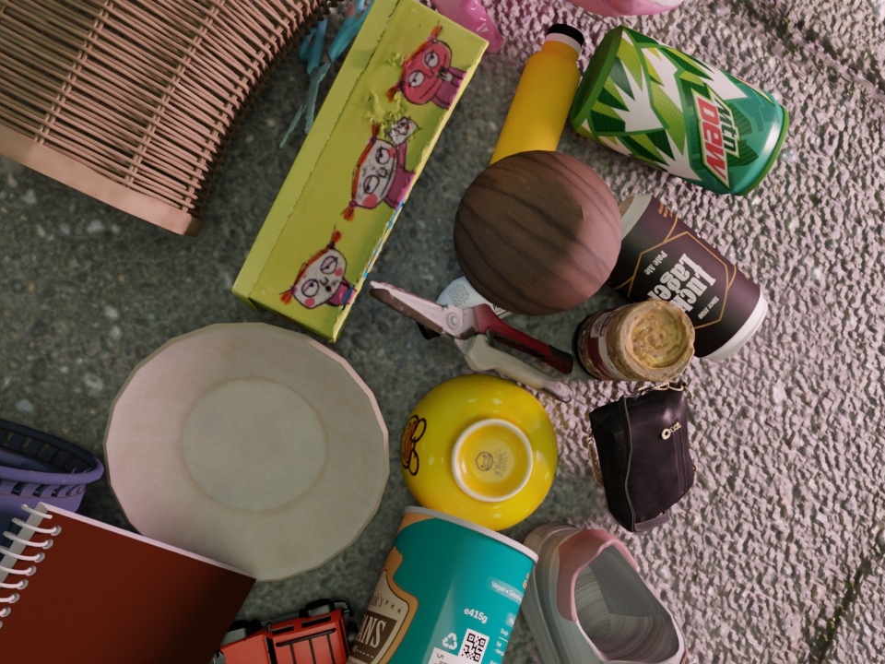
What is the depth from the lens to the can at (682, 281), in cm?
63.5
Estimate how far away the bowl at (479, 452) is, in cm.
60.7
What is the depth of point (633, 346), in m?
0.581
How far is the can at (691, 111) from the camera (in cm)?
63.4
